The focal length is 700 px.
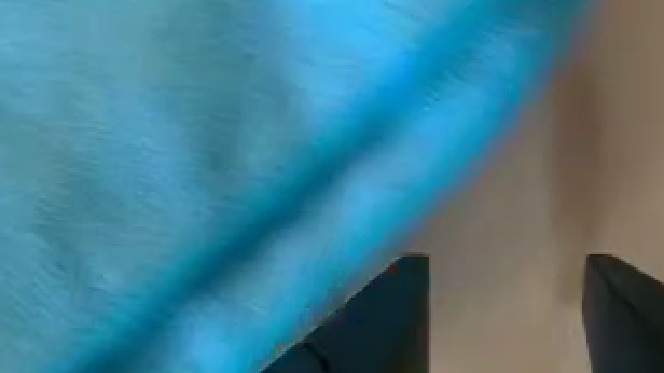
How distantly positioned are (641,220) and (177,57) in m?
0.096

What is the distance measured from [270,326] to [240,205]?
2.2 centimetres

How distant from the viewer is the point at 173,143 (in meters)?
0.134

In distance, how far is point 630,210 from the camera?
13.6 cm

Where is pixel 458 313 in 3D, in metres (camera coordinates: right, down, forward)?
(0.025, 0.025, 0.136)

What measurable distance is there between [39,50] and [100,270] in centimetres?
4.3

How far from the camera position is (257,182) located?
12.9 centimetres

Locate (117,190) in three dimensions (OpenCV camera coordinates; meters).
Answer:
(-0.038, 0.001, 0.134)

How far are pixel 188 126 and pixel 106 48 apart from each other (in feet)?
0.072

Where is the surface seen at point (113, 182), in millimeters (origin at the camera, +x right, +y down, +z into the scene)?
(-39, -1, 134)

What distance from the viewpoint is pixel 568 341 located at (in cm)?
13.4

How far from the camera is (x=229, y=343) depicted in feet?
0.423

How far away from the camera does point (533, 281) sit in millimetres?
136

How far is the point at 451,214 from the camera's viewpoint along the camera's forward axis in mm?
138

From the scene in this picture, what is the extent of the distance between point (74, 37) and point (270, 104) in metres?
0.040

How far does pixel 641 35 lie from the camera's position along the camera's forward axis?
0.139m

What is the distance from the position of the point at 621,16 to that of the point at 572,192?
40 millimetres

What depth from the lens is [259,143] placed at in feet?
0.426
